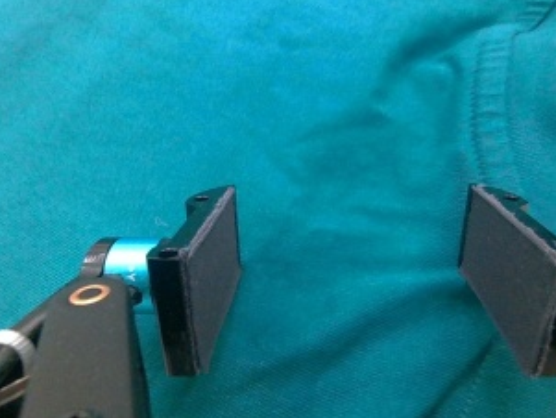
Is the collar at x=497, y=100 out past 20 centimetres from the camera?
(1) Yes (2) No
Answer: 2
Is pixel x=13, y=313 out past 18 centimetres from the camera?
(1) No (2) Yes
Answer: 1
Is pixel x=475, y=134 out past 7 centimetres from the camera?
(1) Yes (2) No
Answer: 1
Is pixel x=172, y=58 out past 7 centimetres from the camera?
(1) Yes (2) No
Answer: 1
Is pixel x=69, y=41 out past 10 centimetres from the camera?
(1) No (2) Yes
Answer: 2
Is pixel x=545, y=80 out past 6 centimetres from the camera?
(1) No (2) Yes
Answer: 2
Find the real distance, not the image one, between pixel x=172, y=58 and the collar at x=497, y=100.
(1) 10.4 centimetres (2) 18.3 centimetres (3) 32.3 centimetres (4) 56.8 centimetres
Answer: 1
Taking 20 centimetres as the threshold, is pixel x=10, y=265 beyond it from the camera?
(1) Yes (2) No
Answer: 2
